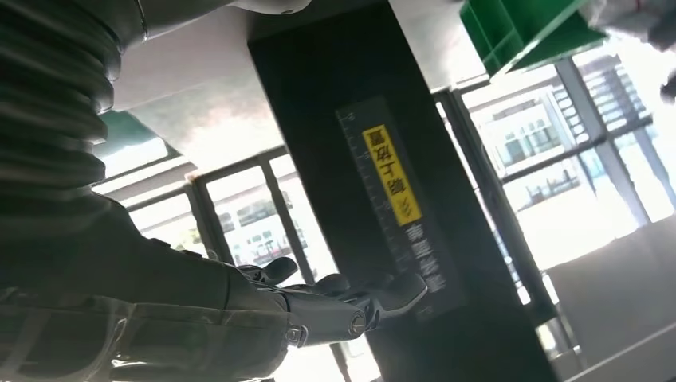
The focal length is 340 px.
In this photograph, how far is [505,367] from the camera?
0.836 ft

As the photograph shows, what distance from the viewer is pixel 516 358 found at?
0.255 meters

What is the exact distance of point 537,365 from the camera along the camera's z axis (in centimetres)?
25.5

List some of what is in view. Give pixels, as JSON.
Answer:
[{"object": "column", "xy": [398, 183]}]

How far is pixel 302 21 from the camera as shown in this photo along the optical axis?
11.80 inches

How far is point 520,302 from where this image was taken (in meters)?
0.262

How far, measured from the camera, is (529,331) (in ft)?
0.849
